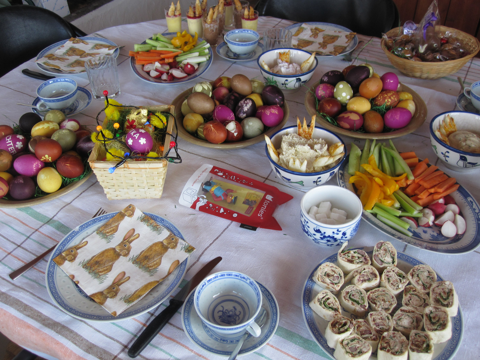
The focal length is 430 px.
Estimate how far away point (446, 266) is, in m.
0.691
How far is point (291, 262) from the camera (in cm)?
71.1
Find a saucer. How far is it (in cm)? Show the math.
Pixel: (228, 341)
Edges: (185, 333), (277, 323)
Span in the image = √((277 − 185)² + (333 − 323)²) = 93 px
Physical span ≈ 12.8 cm
Depth = focal length × physical span ÷ span in the image = 430 × 12.8 ÷ 93 = 59.2 cm
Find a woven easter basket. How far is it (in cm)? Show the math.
Pixel: (132, 170)
Edges: (105, 192), (174, 120)
Span in the image = √((174 − 105)² + (192 − 120)²) = 100 px
Physical span ≈ 17.9 cm
Depth = focal length × physical span ÷ span in the image = 430 × 17.9 ÷ 100 = 77.0 cm
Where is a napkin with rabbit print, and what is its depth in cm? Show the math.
Pixel: (123, 259)
Edges: (70, 278), (183, 239)
Span in the image = √((183 − 70)² + (278 − 239)²) = 120 px
Physical span ≈ 19.1 cm
Depth = focal length × physical span ÷ span in the image = 430 × 19.1 ÷ 120 = 68.4 cm
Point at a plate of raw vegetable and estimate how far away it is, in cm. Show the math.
Pixel: (171, 58)
Edges: (130, 62), (212, 55)
Span in the image = √((212 − 130)² + (62 − 55)²) = 82 px
Physical span ≈ 22.9 cm
Depth = focal length × physical span ÷ span in the image = 430 × 22.9 ÷ 82 = 120.1 cm
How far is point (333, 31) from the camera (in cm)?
132.4
